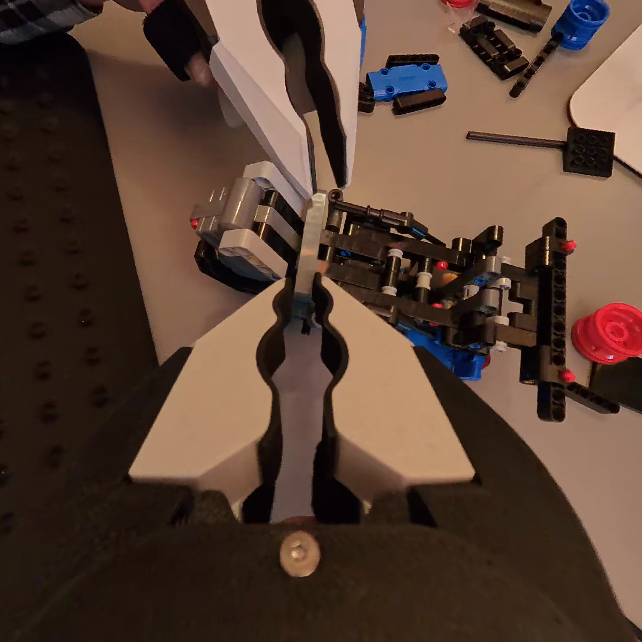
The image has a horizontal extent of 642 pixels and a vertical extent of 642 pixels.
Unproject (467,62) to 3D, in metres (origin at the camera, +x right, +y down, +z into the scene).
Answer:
(0.113, -0.202, 0.274)

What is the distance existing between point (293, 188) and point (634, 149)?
0.266 meters

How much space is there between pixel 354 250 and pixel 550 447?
0.516ft

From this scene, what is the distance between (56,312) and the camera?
0.178m

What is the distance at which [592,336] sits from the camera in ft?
0.676

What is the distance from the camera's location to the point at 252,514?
0.592 feet

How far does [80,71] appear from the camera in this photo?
228 mm

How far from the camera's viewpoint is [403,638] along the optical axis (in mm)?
43

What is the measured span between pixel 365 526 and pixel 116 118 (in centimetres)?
29.4

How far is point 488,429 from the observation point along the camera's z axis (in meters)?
0.075

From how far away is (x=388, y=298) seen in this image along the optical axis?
16.2 centimetres

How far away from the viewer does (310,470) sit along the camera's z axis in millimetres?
189

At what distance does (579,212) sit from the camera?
246mm

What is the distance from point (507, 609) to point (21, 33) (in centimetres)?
35.2

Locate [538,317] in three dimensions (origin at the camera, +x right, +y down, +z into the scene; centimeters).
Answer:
(10.4, -0.2, 17.4)

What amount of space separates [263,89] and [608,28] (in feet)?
1.121

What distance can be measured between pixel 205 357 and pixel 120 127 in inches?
9.17

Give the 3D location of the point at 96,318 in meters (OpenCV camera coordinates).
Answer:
(-0.121, -0.001, 0.180)
